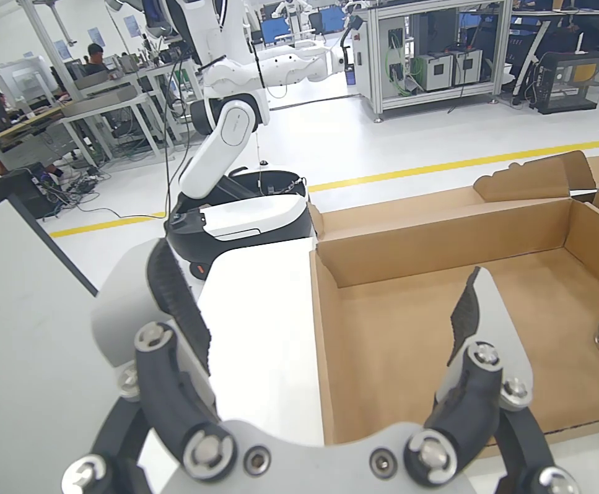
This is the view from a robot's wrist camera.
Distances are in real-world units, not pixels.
1. The point at (388, 437) and the point at (241, 267): distance?
About 41.6 centimetres
2. Which one is farther, camera-wise: the point at (388, 437) or the point at (441, 279)?
The point at (441, 279)
3. If I'm looking through this camera, how far away is the point at (168, 231)?
About 135.9 centimetres
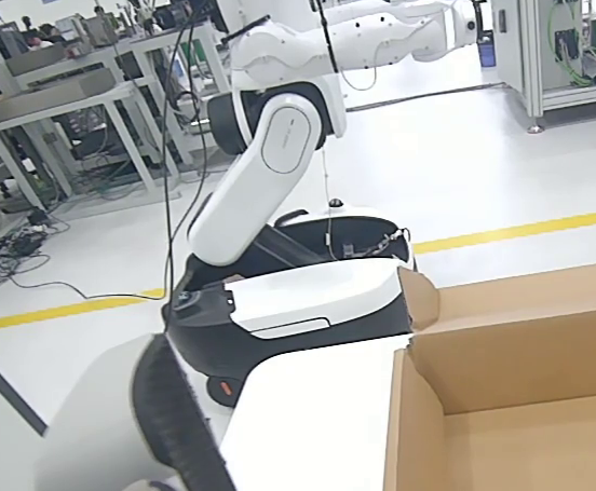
4. The point at (141, 394) and the point at (315, 437): distance?
About 31.5 centimetres
5. Which one is farther, camera-wise: the point at (100, 122) or the point at (138, 275)?
The point at (100, 122)
6. If I'm looking through this camera, how far away is the point at (86, 254)?
About 303.8 centimetres
